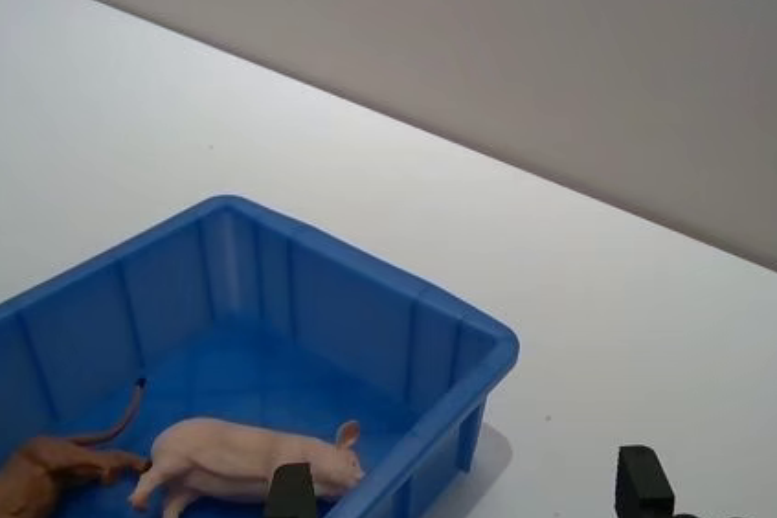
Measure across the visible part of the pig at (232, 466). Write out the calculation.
Real size ≈ 9.1 cm
Opposite edges: (131, 494), (359, 431)
Size in the image = √((359 − 131)² + (494 − 431)²) = 237 px
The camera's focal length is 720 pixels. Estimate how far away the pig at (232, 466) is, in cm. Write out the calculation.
Depth = focal length × real size ÷ size in the image = 720 × 9.1 ÷ 237 = 27.6 cm
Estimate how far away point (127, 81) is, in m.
0.606
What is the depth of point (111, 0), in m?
0.742
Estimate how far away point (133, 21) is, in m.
0.712
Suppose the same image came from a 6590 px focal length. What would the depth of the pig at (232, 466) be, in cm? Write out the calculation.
Depth = focal length × real size ÷ size in the image = 6590 × 9.1 ÷ 237 = 253.0 cm
